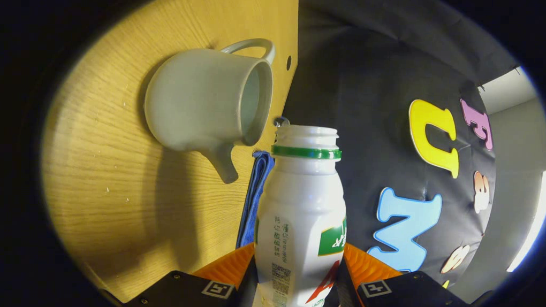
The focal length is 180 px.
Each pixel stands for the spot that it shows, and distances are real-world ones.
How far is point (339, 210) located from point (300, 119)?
0.470m

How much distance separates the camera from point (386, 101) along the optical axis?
1.519 feet

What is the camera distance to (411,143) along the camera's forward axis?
410 mm

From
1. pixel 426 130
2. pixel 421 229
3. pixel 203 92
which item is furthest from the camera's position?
pixel 426 130

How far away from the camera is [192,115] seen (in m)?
0.068

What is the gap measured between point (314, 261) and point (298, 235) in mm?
22

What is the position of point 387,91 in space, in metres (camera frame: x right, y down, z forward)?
(0.393, -0.266, 0.470)

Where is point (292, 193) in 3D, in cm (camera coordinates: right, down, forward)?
(0.9, 2.1, 7.6)

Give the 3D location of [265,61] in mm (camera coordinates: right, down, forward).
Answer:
(-5, -54, 76)

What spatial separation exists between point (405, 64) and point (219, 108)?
2.531ft

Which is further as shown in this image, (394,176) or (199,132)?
(394,176)

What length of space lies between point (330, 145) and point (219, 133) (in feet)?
0.174

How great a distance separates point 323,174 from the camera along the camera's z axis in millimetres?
78

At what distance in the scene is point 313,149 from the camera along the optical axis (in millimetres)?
78

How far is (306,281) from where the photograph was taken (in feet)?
0.228

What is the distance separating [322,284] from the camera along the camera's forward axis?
0.073 meters

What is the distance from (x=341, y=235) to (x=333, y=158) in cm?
4.7

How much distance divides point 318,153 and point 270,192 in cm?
3.3

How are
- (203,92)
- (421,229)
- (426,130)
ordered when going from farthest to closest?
(426,130) → (421,229) → (203,92)

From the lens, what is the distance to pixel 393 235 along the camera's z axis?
34.9 cm

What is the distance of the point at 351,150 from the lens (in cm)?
44.5

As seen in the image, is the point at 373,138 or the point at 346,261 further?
the point at 373,138

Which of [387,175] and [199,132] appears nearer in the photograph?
[199,132]
